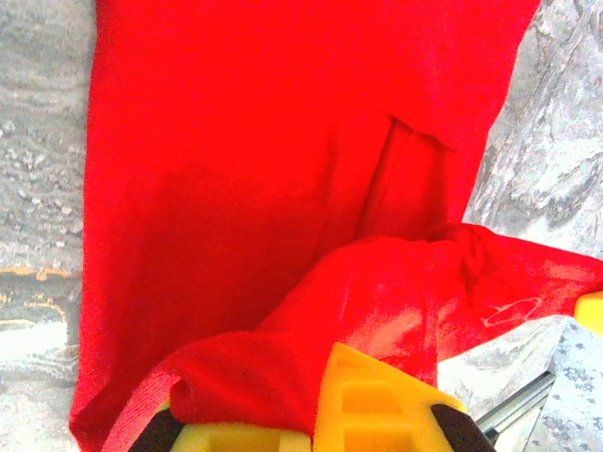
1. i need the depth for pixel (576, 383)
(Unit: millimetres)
Around 662mm.
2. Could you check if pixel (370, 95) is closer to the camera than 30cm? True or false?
true
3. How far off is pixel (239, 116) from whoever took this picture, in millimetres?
Depth: 155mm.
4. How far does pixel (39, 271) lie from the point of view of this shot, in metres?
Pixel (39, 271) sits about 0.136m away.
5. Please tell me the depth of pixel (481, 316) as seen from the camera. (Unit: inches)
Roughly 6.4in.
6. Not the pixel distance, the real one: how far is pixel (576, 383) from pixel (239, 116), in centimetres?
Estimated: 79.7cm.
